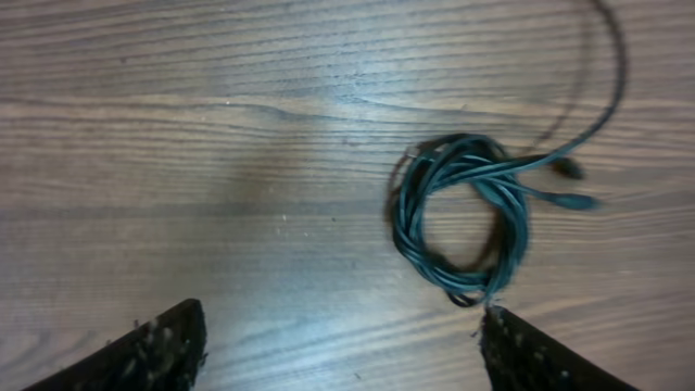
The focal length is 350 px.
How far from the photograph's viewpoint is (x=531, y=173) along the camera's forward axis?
0.885ft

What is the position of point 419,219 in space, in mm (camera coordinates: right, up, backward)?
(50, -17, -247)

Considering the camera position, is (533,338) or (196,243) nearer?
(533,338)

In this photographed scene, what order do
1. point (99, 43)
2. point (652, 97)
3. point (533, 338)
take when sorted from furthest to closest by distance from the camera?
point (652, 97) > point (99, 43) > point (533, 338)

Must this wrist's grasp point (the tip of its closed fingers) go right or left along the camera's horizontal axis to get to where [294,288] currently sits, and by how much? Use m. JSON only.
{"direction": "left", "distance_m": 0.039}

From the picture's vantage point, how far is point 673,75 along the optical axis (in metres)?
0.269

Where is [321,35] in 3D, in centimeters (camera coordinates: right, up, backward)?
(-1.8, 10.8, -23.6)

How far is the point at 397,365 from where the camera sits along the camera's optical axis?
28.7cm

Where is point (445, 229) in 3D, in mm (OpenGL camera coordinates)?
(74, -26, -270)

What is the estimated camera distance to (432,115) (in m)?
0.254

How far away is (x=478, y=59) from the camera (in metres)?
0.250

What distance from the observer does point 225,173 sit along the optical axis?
245 mm

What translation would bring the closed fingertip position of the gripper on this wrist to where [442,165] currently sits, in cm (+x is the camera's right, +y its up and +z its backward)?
(6.4, 5.4, -14.1)

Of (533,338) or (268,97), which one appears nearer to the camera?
(533,338)

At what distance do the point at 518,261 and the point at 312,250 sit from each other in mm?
153

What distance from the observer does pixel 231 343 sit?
0.268m

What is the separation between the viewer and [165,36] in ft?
0.741

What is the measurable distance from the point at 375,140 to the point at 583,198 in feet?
0.575

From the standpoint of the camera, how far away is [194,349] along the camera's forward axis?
0.090 metres

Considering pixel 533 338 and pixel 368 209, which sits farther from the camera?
pixel 368 209

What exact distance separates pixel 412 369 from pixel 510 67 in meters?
0.247

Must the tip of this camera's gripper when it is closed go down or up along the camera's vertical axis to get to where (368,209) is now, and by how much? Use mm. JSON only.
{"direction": "up", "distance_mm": 24}

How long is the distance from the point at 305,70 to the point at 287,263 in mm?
138

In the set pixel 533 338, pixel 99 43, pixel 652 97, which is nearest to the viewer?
pixel 533 338

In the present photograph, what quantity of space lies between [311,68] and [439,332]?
22.5cm

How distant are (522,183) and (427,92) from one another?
0.102 m

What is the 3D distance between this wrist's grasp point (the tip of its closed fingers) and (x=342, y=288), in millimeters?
178
